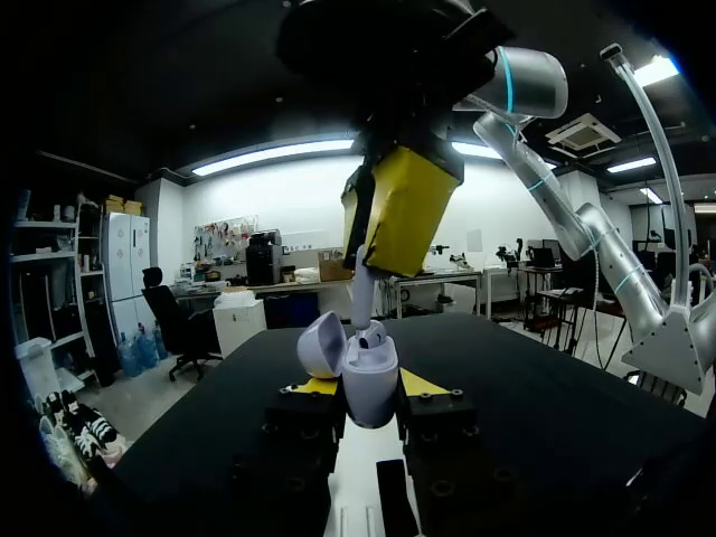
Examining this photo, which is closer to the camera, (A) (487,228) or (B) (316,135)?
(B) (316,135)

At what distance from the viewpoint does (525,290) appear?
314.4 cm

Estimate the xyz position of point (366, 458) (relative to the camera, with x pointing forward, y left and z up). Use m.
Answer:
(0.184, 0.008, -0.173)

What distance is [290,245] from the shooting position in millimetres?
3033

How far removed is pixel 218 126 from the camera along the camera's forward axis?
2218 millimetres

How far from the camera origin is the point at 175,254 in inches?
104.45

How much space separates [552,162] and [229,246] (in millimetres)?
5396

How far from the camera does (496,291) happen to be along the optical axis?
10.782 ft

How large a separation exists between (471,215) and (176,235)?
4.592m

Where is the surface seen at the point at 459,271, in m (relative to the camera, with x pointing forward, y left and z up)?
(2.505, -0.938, 0.118)

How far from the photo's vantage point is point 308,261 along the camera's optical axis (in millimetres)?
3003

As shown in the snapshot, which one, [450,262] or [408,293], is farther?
[408,293]

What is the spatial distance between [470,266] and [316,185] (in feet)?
7.550

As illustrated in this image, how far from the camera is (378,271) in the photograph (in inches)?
3.22

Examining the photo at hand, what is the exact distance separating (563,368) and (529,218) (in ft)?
13.118

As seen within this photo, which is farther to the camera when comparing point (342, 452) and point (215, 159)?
point (215, 159)

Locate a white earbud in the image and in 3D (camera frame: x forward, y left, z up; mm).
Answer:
(365, 303), at (86, 3, -8)

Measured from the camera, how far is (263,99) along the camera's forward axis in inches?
82.51
